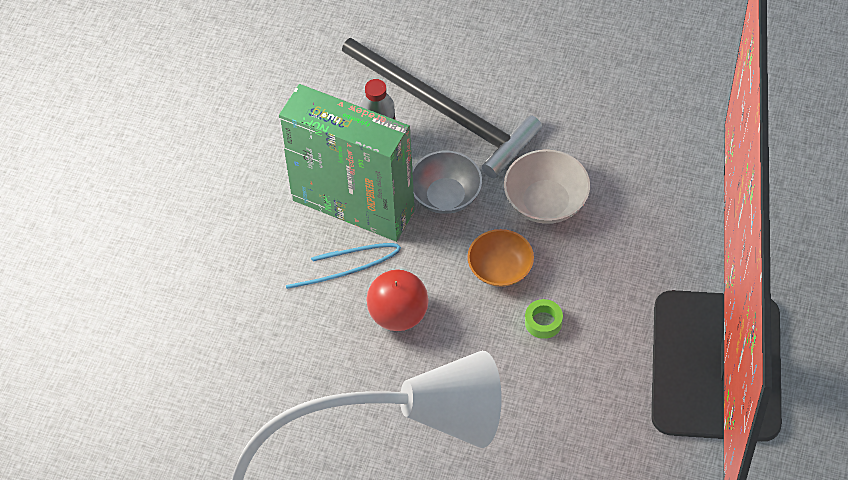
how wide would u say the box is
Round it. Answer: 0.2m.
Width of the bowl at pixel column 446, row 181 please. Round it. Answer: 0.1m.
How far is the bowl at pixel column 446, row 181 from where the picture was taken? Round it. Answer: 2.6m.
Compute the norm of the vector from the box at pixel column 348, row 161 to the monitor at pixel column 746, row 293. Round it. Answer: 0.6m.
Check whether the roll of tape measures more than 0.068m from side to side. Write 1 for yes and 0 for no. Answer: 0
